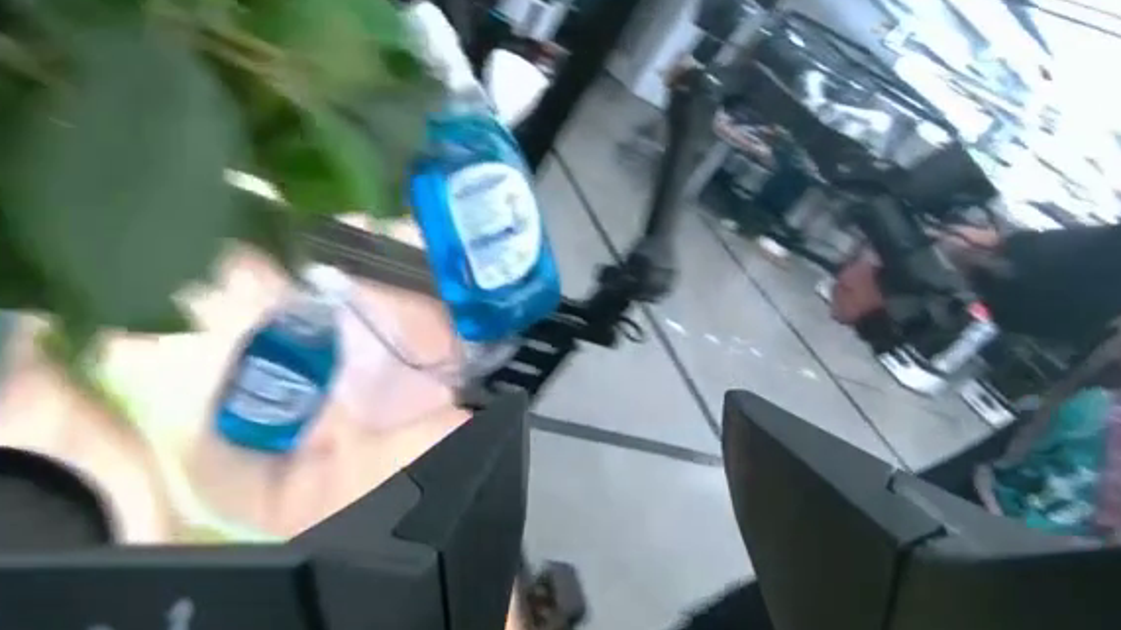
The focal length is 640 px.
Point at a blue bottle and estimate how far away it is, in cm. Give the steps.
Pixel: (289, 356)
Opposite edges: (247, 341), (335, 376)
Span in pixels = √((335 − 247)² + (376 − 341)²) = 95 px
True span ≈ 6.6 cm
Depth = focal length × true span ÷ span in pixels = 640 × 6.6 ÷ 95 = 44.5 cm
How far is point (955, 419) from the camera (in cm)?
423.3
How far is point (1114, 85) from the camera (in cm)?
315.6
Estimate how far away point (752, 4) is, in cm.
427.1
